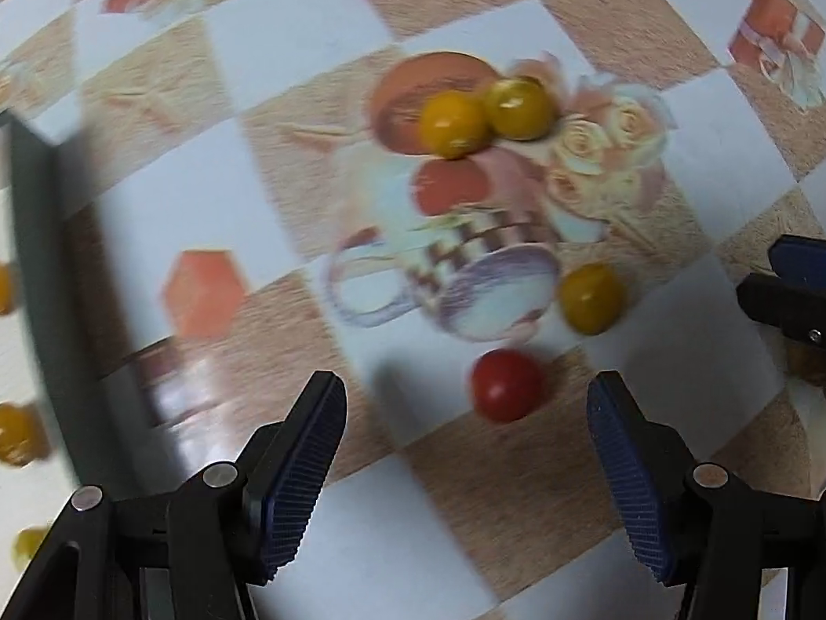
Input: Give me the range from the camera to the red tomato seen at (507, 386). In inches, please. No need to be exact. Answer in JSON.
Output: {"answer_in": 5}
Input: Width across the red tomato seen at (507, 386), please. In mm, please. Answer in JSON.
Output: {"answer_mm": 22}
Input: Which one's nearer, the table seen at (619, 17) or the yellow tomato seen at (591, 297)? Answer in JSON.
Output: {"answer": "yellow tomato"}
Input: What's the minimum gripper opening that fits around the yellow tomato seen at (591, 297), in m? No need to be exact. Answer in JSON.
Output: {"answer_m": 0.02}
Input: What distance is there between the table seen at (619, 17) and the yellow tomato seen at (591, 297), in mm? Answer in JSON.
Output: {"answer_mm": 133}
